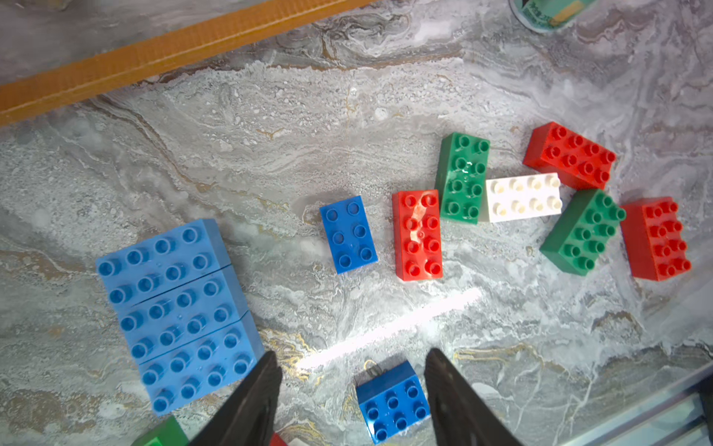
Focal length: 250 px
Viewing this image upside down (turned, not mirrored), which side of the joined light-blue block seen at column 176, row 312 is the dark-blue brick seen at column 391, row 401 on, right or left?
Left.
From the viewpoint of someone facing the lens, which side is the dark-blue brick seen at column 391, row 401 on when compared to the joined light-blue block seen at column 176, row 312, right or left?
Left.
